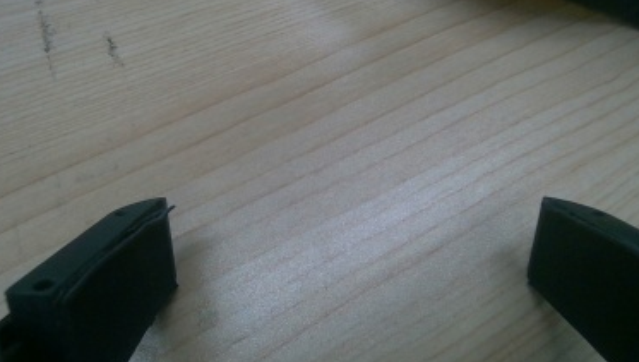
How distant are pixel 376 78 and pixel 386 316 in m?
0.077

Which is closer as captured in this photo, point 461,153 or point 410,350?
point 410,350

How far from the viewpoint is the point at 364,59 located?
0.431ft

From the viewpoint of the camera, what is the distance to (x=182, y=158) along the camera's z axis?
0.113 metres

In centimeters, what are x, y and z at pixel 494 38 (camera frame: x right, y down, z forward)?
(6.3, -5.2, 13.7)

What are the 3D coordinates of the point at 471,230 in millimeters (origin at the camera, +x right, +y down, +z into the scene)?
(42, 14, 104)

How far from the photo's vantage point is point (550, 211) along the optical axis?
0.250ft

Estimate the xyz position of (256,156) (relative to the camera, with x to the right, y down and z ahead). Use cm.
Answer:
(-1.9, -0.7, 11.3)

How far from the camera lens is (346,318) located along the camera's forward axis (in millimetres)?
93

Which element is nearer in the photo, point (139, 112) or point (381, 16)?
point (139, 112)

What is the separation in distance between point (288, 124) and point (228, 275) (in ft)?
0.164

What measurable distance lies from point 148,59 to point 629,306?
0.479 feet

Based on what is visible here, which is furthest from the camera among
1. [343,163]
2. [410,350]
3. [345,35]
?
[345,35]

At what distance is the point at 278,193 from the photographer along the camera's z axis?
0.108m

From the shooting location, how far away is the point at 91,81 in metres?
0.126

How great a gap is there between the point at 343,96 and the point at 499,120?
0.166ft

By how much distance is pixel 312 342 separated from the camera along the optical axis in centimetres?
9.0

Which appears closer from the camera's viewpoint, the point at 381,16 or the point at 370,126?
the point at 370,126

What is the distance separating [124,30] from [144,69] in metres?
0.022

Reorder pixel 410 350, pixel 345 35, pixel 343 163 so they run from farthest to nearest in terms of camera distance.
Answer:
pixel 345 35 → pixel 343 163 → pixel 410 350

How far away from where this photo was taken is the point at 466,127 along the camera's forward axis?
11.9 centimetres

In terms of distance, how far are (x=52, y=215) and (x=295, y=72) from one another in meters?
0.086

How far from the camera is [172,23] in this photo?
13.9 centimetres
